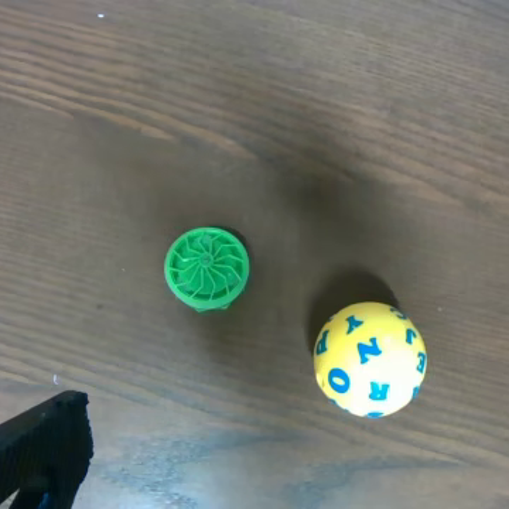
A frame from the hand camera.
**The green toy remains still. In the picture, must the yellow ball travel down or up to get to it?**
up

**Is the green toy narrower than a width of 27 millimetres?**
No

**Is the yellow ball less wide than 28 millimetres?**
No

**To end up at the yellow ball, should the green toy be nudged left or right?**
right

